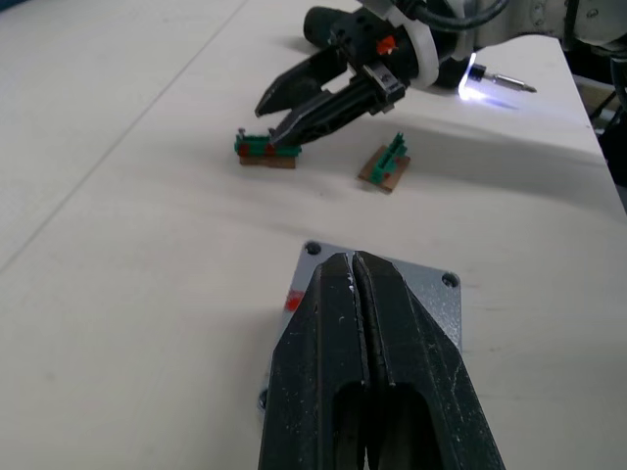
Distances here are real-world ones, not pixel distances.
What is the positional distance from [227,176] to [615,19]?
0.258 m

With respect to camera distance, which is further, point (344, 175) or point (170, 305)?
point (344, 175)

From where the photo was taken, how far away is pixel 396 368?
0.058 metres

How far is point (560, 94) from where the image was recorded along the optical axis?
1.269 feet

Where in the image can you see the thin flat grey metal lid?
[431, 294]

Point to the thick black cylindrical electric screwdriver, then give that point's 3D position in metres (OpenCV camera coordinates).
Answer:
[495, 81], at (0.185, -0.154, 0.386)

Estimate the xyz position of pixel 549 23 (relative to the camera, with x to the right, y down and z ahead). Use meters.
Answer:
(0.146, -0.130, 0.234)

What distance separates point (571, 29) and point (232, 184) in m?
0.235

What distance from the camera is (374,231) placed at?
0.244 meters

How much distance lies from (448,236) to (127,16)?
405 millimetres

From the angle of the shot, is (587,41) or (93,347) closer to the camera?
(93,347)

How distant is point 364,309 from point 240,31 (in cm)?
41.5

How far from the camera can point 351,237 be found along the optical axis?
0.239 m

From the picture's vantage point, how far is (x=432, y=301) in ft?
0.500

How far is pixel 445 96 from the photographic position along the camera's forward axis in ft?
1.181

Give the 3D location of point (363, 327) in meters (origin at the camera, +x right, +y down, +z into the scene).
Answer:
(0.009, 0.017, 0.067)

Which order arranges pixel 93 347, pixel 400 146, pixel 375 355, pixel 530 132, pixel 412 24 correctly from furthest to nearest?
1. pixel 530 132
2. pixel 400 146
3. pixel 412 24
4. pixel 93 347
5. pixel 375 355

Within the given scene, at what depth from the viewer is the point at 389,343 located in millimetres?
61

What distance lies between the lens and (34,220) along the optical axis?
226 millimetres
